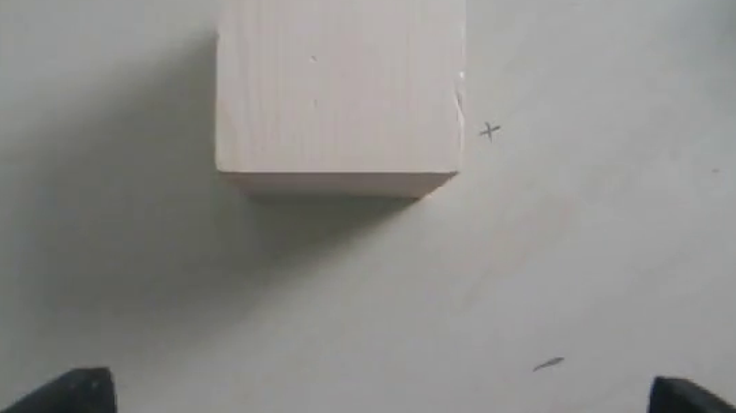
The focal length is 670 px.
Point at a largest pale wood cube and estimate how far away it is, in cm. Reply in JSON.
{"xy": [342, 67], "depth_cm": 21.9}
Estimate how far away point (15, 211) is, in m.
0.28
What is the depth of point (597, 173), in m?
0.31
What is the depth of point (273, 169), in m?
0.21
